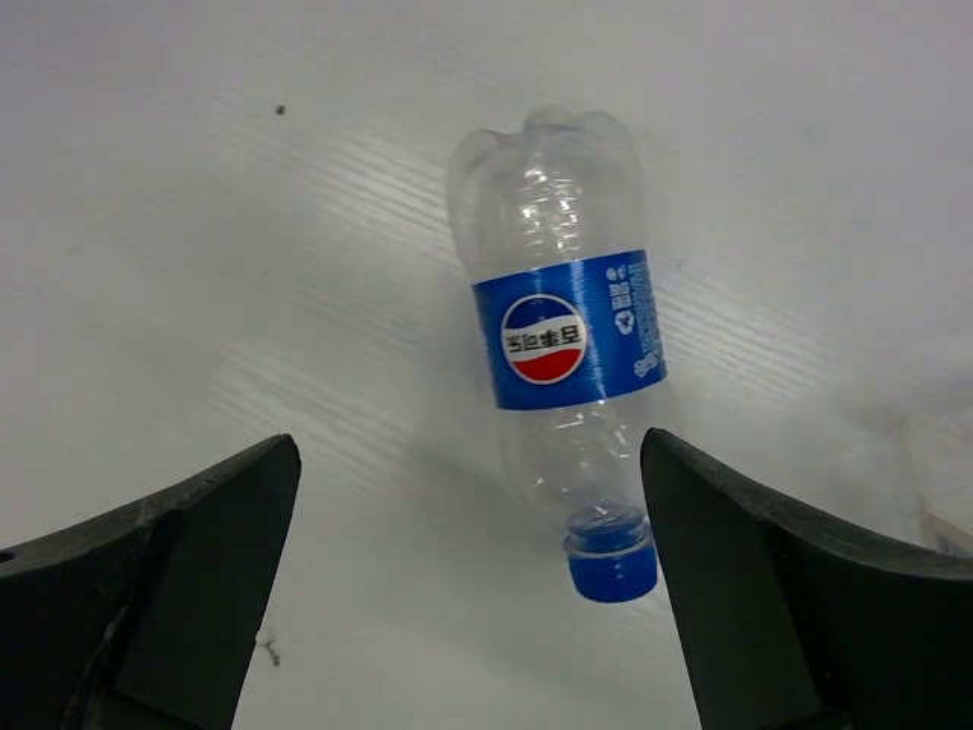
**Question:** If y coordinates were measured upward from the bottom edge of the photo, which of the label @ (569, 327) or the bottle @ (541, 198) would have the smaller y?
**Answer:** the label

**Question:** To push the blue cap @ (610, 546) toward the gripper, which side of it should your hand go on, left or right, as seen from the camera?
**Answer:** right

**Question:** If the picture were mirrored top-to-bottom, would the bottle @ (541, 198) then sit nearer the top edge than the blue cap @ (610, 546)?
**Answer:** no

